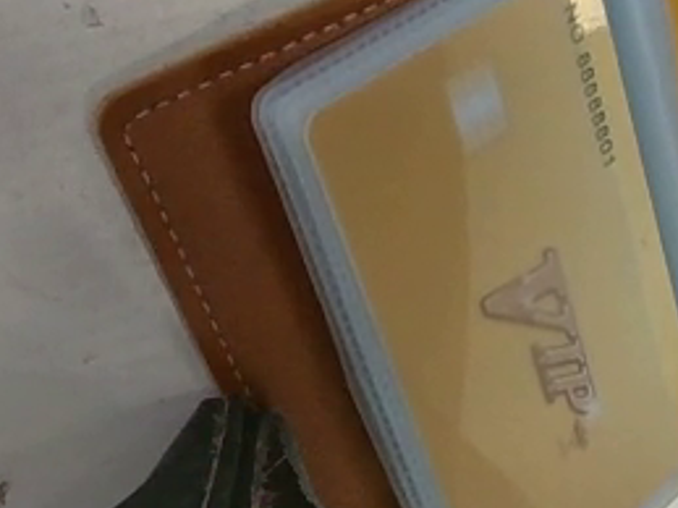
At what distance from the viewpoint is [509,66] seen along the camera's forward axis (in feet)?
0.468

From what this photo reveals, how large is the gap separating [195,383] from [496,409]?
0.043 m

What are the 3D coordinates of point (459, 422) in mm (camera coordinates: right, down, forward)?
(17, 24, 145)

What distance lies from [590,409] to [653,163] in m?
0.039

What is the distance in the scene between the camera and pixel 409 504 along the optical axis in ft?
0.477

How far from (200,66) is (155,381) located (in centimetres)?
4.4

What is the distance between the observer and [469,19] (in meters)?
0.139

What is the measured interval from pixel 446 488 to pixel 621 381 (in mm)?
35

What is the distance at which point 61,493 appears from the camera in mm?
141

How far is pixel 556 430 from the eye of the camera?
0.155 metres

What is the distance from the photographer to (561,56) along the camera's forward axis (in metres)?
0.148

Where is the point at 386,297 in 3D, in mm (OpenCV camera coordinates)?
(6, 6, 137)

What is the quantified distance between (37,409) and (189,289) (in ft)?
0.087

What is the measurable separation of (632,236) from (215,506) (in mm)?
86

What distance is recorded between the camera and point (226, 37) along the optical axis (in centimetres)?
13.9

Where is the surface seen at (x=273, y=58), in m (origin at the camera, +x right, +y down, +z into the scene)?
(-0.009, -0.026, 0.140)

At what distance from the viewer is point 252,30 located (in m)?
0.140

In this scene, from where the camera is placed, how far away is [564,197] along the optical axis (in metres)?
0.150
